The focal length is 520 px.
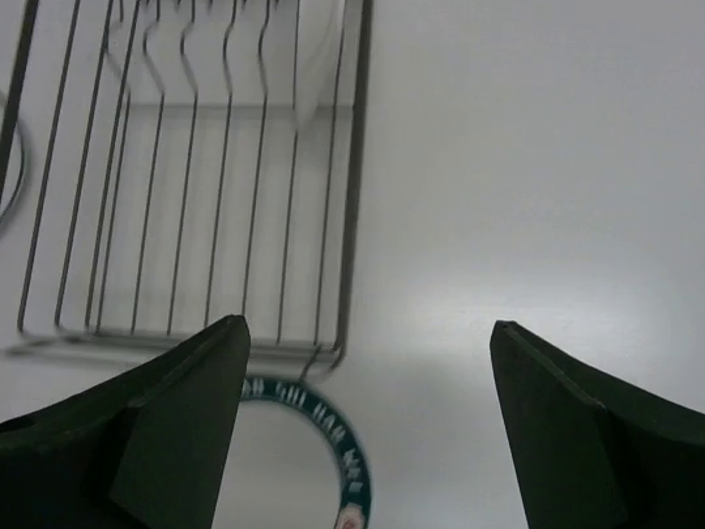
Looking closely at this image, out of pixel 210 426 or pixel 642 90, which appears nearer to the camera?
pixel 210 426

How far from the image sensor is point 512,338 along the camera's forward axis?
12.7 centimetres

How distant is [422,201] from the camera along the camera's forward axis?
0.419 m

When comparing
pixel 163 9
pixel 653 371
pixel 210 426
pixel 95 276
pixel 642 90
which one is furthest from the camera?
pixel 163 9

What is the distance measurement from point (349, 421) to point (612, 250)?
9.66 inches

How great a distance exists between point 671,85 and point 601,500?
439mm

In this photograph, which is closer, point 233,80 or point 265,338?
point 265,338

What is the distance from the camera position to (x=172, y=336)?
43.1cm

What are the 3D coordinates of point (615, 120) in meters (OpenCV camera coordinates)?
(0.216, -0.118, 0.408)

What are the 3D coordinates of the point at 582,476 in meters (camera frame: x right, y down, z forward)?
(0.039, 0.036, 0.085)

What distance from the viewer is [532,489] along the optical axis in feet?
0.370

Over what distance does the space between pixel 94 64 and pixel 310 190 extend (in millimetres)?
244

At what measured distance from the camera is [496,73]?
1.406 ft

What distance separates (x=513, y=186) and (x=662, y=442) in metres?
0.371

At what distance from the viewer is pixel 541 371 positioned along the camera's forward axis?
105 mm

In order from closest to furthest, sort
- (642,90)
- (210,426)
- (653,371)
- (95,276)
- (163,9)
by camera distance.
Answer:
1. (210,426)
2. (653,371)
3. (642,90)
4. (95,276)
5. (163,9)

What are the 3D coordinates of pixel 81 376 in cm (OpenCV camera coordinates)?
(-22.6, 9.4, 43.7)

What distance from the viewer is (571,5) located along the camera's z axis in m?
0.430

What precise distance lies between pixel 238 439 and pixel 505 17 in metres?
0.417

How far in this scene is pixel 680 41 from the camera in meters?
0.412

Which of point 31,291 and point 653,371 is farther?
point 31,291

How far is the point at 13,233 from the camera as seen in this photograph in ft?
1.528

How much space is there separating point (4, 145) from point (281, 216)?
270 mm
